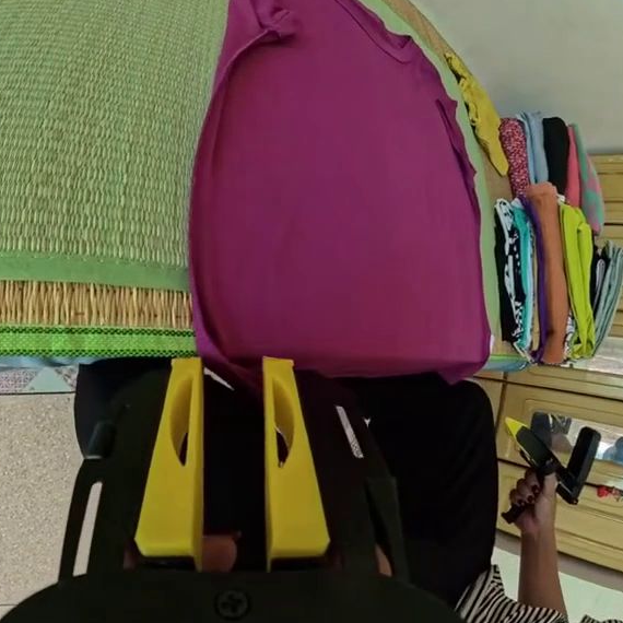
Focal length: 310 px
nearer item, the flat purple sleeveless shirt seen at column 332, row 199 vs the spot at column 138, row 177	The spot at column 138, row 177.
